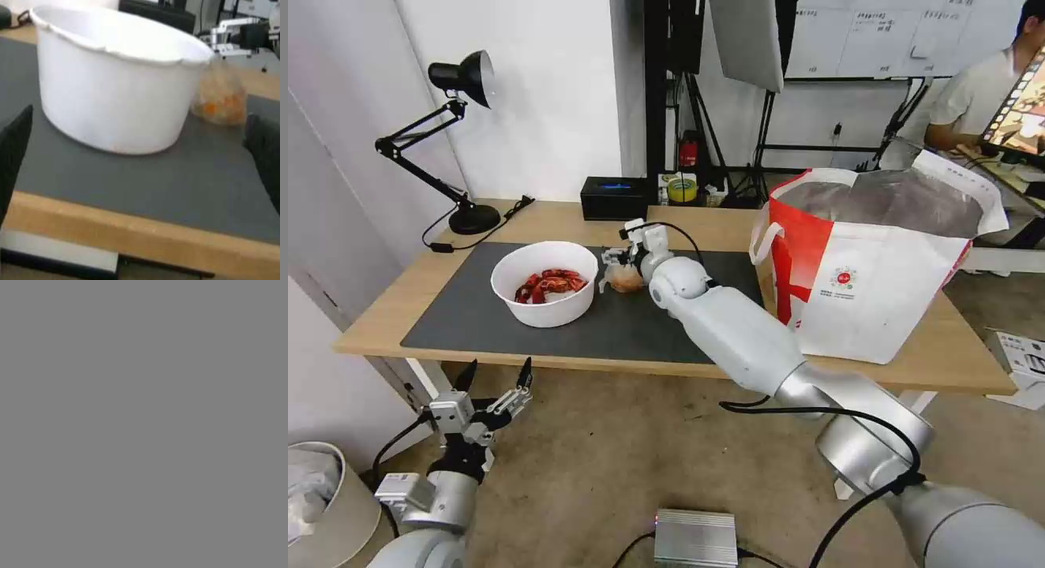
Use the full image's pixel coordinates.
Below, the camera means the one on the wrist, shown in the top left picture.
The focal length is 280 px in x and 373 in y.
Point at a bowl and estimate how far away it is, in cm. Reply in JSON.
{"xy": [117, 88], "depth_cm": 28.7}
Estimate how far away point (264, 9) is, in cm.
262.5
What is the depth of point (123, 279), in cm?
125.8
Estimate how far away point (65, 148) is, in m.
0.32
